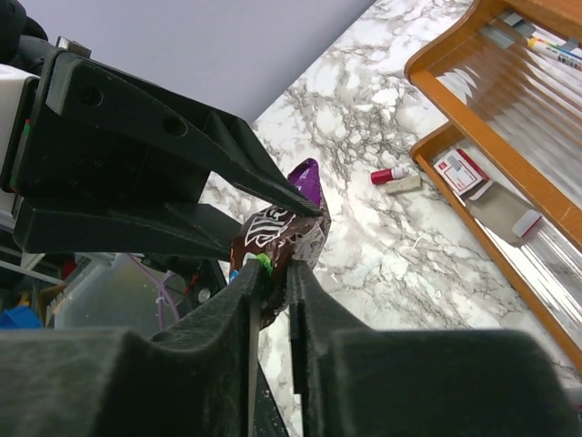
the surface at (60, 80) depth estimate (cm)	12.6
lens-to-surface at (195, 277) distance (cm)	72.7
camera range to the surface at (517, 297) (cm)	40.3
